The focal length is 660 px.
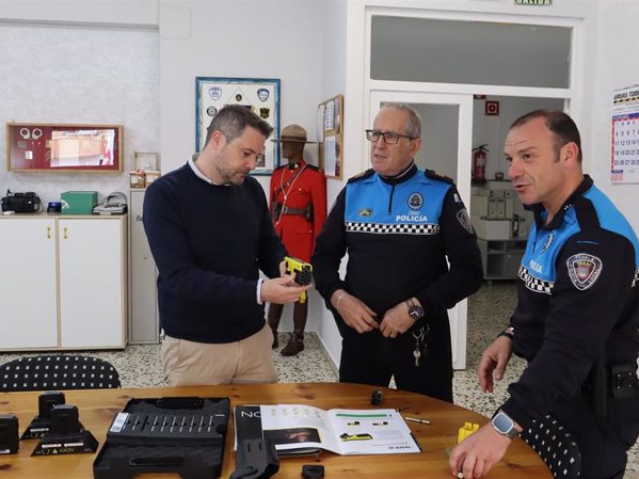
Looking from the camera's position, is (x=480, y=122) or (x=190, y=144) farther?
(x=480, y=122)

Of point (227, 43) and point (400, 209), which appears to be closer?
point (400, 209)

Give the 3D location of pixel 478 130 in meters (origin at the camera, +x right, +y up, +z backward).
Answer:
(2.21, 1.51, -9.07)

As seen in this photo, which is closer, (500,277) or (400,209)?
(400,209)

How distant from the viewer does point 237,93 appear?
18.0ft

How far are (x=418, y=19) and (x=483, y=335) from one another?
2.88 metres

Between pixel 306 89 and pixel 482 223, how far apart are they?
12.6ft

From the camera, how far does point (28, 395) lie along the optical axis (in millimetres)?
1987

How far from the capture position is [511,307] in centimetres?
711

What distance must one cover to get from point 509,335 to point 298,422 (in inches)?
27.9

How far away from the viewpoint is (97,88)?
5.55 metres

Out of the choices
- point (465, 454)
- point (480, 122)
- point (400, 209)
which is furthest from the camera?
point (480, 122)

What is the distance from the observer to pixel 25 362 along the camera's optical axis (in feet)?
7.59

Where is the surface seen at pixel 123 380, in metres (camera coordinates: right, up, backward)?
(-1.35, -0.97, -4.53)

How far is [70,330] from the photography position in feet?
16.9

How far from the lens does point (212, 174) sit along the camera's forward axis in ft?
7.69

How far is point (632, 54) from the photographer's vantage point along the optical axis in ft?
13.2

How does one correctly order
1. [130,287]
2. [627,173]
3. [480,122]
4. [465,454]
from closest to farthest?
[465,454], [627,173], [130,287], [480,122]

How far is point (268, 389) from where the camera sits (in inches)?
79.8

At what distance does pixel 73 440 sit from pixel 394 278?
1.25m

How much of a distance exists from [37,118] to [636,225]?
4.64m

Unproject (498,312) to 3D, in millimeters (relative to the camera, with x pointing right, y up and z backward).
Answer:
(1889, -765, -6863)

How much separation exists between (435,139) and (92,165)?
9.49ft
